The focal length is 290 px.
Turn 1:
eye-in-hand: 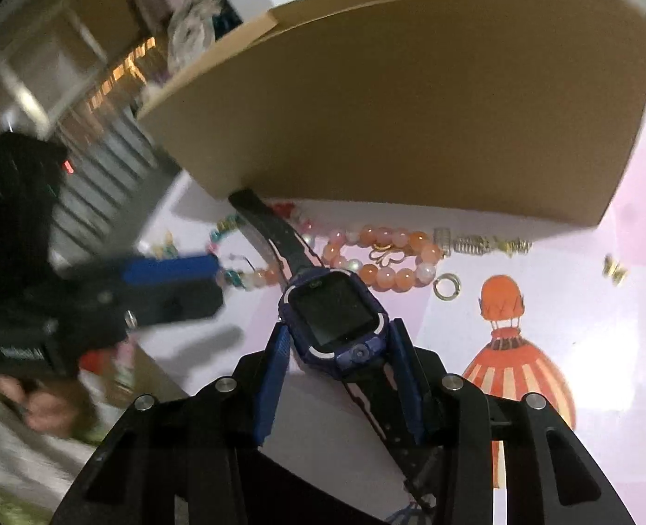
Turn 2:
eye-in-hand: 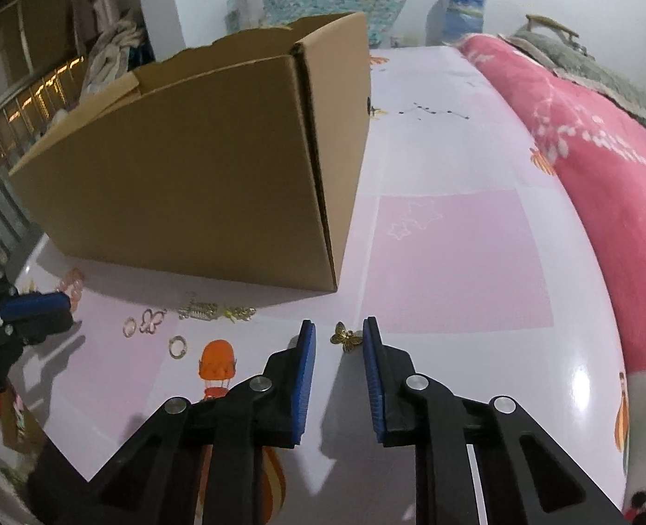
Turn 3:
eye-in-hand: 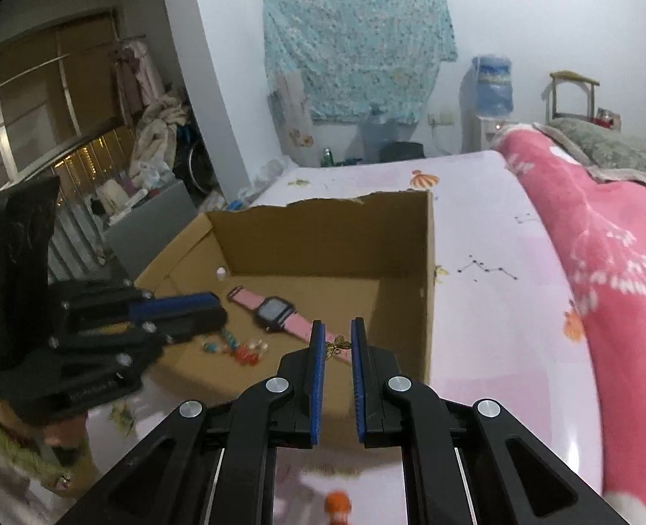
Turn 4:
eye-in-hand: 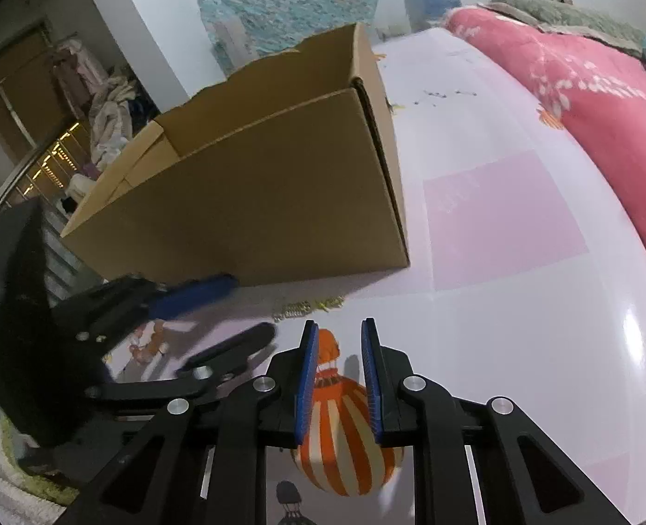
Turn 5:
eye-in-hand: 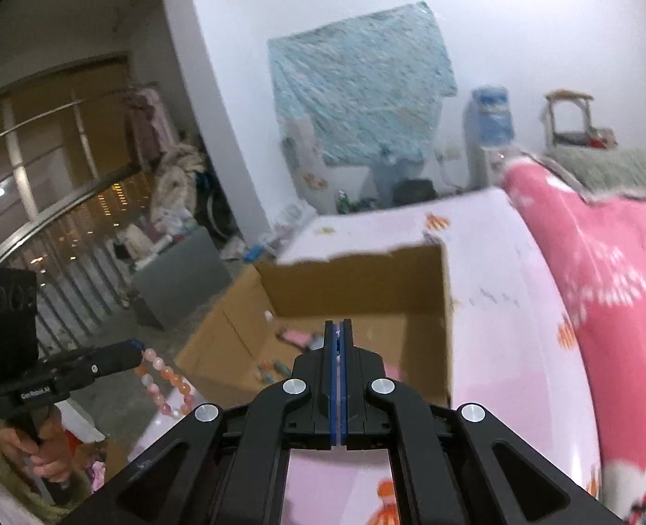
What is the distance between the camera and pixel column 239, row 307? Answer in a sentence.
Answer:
The camera sees pixel column 239, row 307 at a depth of 0.39m.
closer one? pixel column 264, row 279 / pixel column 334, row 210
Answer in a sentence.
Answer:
Of pixel column 264, row 279 and pixel column 334, row 210, the lower depth value goes to pixel column 264, row 279.
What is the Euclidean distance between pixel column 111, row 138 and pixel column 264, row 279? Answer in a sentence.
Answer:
In the real scene, pixel column 111, row 138 and pixel column 264, row 279 are separated by 2.48m, point to point.
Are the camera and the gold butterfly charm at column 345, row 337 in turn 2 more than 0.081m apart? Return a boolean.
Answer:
True
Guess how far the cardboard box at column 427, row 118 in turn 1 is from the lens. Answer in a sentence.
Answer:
Along the camera's viewing axis, the cardboard box at column 427, row 118 in turn 1 is 0.11m out.
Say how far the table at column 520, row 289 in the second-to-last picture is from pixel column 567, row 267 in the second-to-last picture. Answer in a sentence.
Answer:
Measured in 3D, the distance from the table at column 520, row 289 in the second-to-last picture to pixel column 567, row 267 in the second-to-last picture is 0.03m.
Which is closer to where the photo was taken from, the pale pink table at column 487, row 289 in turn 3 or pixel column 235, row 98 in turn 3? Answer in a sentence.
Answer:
Between the pale pink table at column 487, row 289 in turn 3 and pixel column 235, row 98 in turn 3, the lens is nearest to the pale pink table at column 487, row 289 in turn 3.
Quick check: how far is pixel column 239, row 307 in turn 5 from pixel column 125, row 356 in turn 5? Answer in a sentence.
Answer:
From pixel column 239, row 307 in turn 5 to pixel column 125, row 356 in turn 5 it is 0.24m.
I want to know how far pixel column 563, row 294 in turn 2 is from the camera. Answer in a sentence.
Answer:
The distance from the camera to pixel column 563, row 294 in turn 2 is 0.11m.
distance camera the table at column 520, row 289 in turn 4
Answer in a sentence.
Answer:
The table at column 520, row 289 in turn 4 has a depth from the camera of 0.12m.
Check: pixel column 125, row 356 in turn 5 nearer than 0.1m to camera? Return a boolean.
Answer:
False
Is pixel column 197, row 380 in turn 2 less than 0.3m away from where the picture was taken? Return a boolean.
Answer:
True
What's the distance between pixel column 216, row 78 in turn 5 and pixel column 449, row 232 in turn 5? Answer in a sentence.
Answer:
The estimated distance from pixel column 449, row 232 in turn 5 to pixel column 216, row 78 in turn 5 is 1.61m.
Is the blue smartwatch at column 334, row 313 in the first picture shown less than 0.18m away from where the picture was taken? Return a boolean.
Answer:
True
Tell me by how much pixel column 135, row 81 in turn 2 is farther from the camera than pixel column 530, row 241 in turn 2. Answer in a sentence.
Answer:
Depth-wise, pixel column 135, row 81 in turn 2 exceeds pixel column 530, row 241 in turn 2 by 0.12m.
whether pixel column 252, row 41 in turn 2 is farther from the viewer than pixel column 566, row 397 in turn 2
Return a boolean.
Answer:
True
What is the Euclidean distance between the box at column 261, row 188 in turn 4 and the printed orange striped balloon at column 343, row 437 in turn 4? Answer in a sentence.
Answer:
The actual distance between the box at column 261, row 188 in turn 4 and the printed orange striped balloon at column 343, row 437 in turn 4 is close to 0.13m.
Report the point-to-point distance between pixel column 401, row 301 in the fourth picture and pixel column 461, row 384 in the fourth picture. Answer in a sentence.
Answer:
The straight-line distance between pixel column 401, row 301 in the fourth picture and pixel column 461, row 384 in the fourth picture is 0.06m.
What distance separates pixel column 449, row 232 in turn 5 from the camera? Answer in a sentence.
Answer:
Pixel column 449, row 232 in turn 5 has a depth from the camera of 0.55m.
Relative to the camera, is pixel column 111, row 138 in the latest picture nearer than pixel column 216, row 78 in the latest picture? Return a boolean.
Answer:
False
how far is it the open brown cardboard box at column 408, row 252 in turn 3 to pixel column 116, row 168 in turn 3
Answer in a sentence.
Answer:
The 3D distance between the open brown cardboard box at column 408, row 252 in turn 3 and pixel column 116, row 168 in turn 3 comes to 2.46m.
